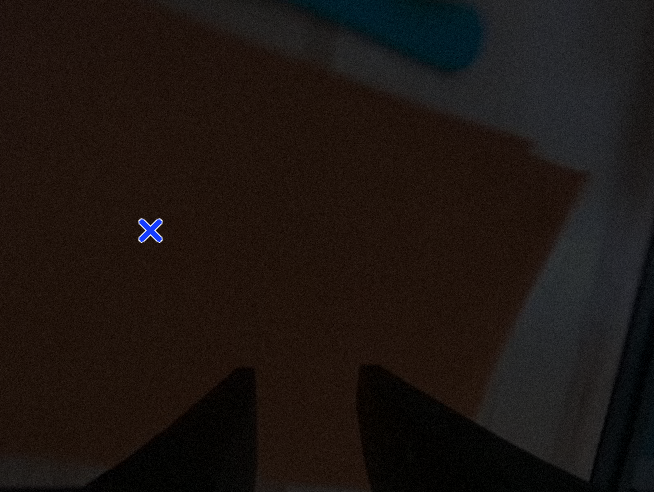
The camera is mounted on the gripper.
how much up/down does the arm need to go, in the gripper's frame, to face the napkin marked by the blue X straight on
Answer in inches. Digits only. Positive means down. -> -1.0
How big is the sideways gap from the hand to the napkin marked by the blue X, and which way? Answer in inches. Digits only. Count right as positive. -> -1.6
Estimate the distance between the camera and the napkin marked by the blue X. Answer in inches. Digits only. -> 5.5
